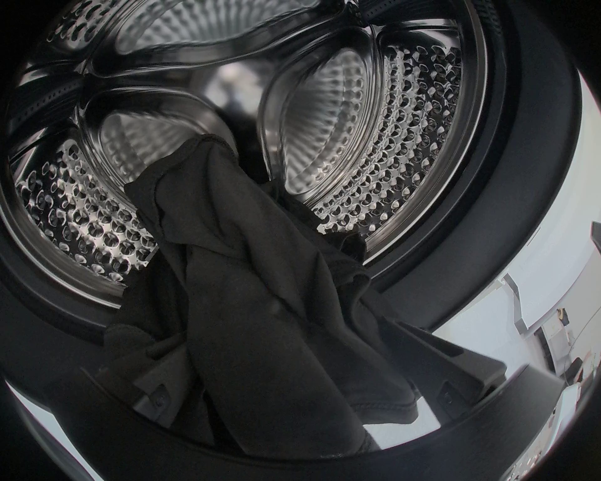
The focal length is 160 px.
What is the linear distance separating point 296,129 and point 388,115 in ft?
0.569

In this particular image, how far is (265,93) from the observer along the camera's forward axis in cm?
16.2

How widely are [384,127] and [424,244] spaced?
0.266 meters

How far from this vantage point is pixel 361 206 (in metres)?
0.287

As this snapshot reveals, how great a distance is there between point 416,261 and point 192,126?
0.298m

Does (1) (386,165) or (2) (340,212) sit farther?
(2) (340,212)

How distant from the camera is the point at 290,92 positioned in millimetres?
177

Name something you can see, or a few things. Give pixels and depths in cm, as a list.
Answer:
- drum (349, 120): 27.1 cm

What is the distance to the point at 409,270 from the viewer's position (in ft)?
0.356

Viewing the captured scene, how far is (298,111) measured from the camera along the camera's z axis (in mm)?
217

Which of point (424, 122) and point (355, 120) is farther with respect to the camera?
point (355, 120)

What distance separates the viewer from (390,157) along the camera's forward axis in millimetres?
247

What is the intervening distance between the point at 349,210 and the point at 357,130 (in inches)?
6.77

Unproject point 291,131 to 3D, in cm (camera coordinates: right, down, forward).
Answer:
(-1.4, -17.9, 23.7)

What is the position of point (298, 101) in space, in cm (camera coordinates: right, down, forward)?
(-0.2, -21.2, 20.2)

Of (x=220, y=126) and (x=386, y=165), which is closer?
(x=220, y=126)

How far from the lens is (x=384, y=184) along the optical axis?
25.8cm

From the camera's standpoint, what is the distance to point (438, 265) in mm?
96
